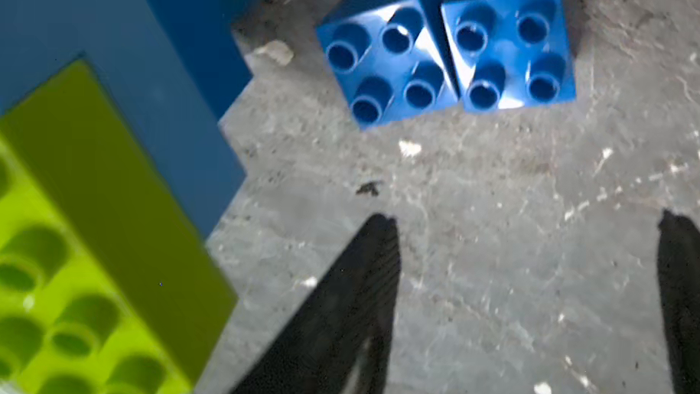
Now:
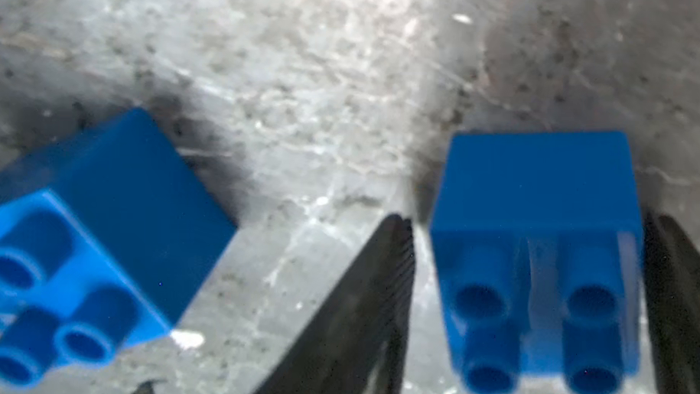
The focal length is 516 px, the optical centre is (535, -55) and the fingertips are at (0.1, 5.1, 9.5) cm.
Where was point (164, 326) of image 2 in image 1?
[455, 97]
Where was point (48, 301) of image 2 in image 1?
[385, 73]
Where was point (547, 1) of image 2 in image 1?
out of view
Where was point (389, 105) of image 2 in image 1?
out of view
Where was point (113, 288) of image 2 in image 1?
[433, 65]
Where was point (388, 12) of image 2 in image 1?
out of view
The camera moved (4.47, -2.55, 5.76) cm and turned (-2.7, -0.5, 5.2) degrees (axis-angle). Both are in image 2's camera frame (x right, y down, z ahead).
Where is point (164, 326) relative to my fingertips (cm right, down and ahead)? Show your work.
In image 1: (455, 97)
Lens distortion: small
Without the rotation = (455, 97) rotated by (2.7, 0.5, -5.2) degrees = (473, 77)
Parallax in x = 473 − 164 = 309 px
Pixels from centre = 473 − 535 = -62 px
Depth = (focal length × move right − pixels from centre × move ahead) / parallax = (516 × 4.47 − (-62) × 5.76) / 309 = (2306.52 − (-357.12)) / 309 = 2663.64 / 309 = 8.6 cm
Right of the camera ≈ -6.2 cm
Down from the camera ≈ 6.0 cm
Offset = (right, down, depth) − fingertips = (-6.2, 6.0, 8.6) − (0.1, 5.1, 9.5) = (-6.3, 0.9, -0.9) cm
Would the fingertips close on that exact spot? no
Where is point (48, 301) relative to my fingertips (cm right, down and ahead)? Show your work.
In image 1: (385, 73)
Lens distortion: small
Without the rotation = (385, 73) rotated by (2.7, 0.5, -5.2) degrees = (402, 60)
Parallax in x = 402 − 48 = 354 px
Pixels from centre = 402 − 535 = -133 px
Depth = (focal length × move right − pixels from centre × move ahead) / parallax = (516 × 4.47 − (-133) × 5.76) / 354 = (2306.52 − (-766.08)) / 354 = 3072.6 / 354 = 8.7 cm
Right of the camera ≈ -8.2 cm
Down from the camera ≈ 5.6 cm
Offset = (right, down, depth) − fingertips = (-8.2, 5.6, 8.7) − (0.1, 5.1, 9.5) = (-8.3, 0.5, -0.8) cm
Would the fingertips close on that exact spot? no
